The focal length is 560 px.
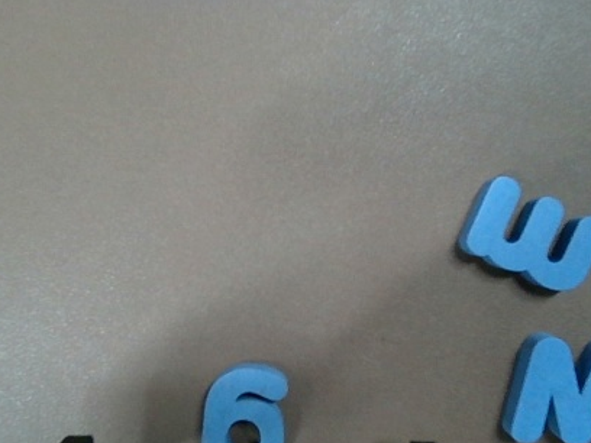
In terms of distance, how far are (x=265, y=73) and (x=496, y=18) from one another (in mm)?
70

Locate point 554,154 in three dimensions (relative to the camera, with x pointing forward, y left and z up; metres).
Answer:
(0.170, -0.077, 0.020)

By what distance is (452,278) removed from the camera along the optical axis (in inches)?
6.62

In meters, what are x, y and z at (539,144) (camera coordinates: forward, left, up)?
(0.170, -0.073, 0.023)

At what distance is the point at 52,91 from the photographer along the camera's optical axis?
6.58 inches

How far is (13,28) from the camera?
0.17m

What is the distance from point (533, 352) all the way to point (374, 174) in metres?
0.07

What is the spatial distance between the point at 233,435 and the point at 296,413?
2.0 centimetres

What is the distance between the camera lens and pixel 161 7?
0.17 metres

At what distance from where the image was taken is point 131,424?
0.16m

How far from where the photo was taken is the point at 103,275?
6.52 inches

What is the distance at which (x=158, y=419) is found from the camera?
16.4cm

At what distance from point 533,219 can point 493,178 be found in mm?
17

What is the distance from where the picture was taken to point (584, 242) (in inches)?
6.38

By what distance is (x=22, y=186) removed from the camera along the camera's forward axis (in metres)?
0.17

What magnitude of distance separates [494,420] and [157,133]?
0.13m

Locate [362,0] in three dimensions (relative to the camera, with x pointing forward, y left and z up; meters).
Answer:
(0.170, -0.020, 0.065)

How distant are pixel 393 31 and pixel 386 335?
0.297 feet
